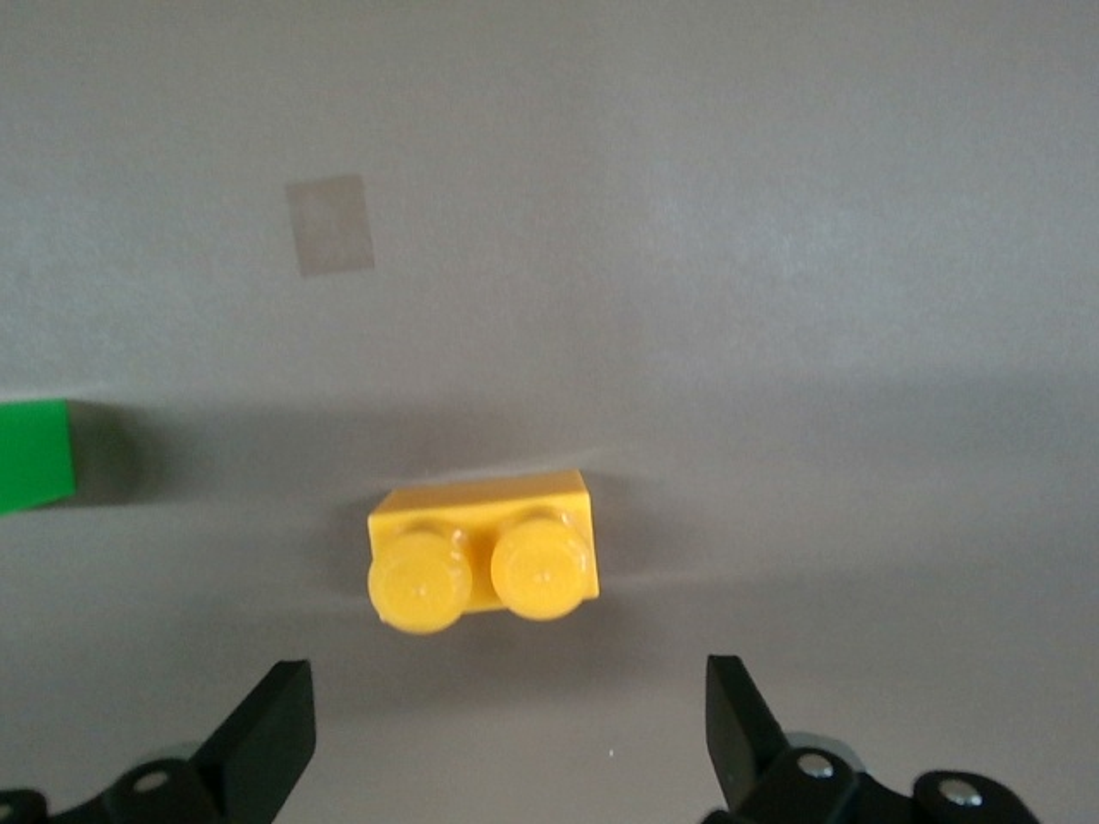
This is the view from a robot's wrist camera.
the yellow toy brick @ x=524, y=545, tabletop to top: 0.05 meters
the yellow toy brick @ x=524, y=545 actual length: 0.06 meters
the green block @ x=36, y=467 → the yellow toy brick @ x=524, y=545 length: 0.15 meters
